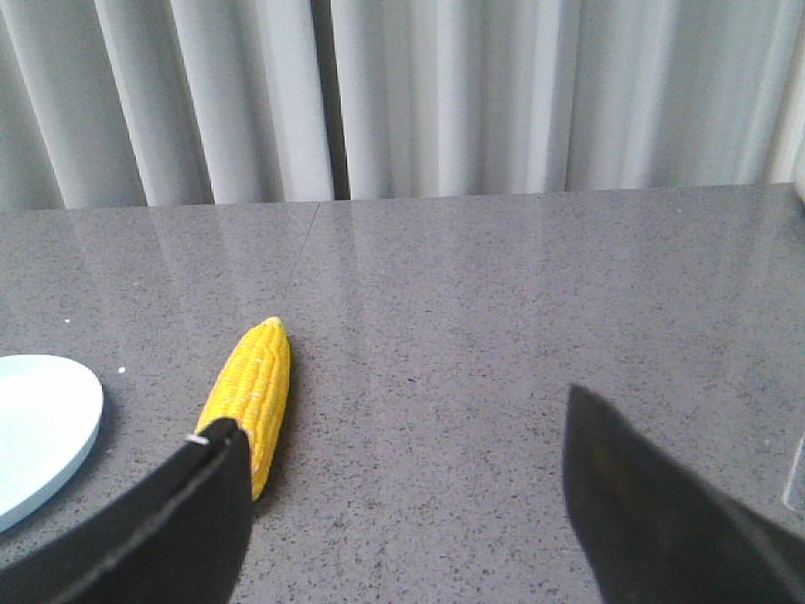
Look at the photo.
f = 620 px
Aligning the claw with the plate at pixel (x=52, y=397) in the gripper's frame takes 10.3 inches to the left and 6.6 inches down.
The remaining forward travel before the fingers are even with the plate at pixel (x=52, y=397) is 12.0 inches.
